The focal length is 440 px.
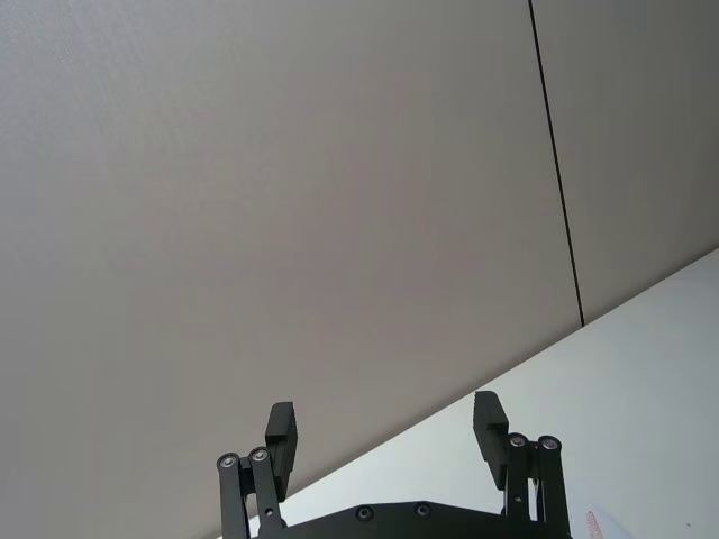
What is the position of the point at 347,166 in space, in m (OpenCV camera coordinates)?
(-0.010, -0.094, 0.398)

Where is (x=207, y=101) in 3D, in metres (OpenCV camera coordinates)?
(-0.116, -0.130, 0.337)

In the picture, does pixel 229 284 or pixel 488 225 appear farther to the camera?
pixel 488 225

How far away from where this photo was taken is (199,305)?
36.1cm

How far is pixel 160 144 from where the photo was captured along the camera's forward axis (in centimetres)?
32.8

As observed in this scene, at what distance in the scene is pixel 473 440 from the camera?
367 mm

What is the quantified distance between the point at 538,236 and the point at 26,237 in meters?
0.50

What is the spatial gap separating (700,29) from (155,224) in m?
0.73

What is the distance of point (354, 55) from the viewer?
382 mm

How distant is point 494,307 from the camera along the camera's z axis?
1.681 feet

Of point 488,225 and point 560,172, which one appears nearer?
point 488,225

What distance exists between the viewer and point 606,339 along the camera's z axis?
1.452ft

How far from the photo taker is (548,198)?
1.713 ft

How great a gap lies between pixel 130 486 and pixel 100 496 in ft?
0.07

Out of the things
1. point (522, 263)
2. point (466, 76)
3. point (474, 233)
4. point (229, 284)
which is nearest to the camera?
point (229, 284)

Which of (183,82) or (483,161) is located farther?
(483,161)

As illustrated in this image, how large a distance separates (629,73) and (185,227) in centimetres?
55.4

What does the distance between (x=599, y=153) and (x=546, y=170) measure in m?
0.09

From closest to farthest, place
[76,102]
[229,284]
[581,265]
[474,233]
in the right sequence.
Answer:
[76,102] → [229,284] → [474,233] → [581,265]

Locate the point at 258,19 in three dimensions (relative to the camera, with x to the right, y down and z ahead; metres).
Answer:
(-0.078, -0.197, 0.343)

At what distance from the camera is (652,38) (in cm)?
55.1

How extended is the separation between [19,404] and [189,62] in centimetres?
27.9

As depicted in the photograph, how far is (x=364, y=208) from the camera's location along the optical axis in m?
0.41
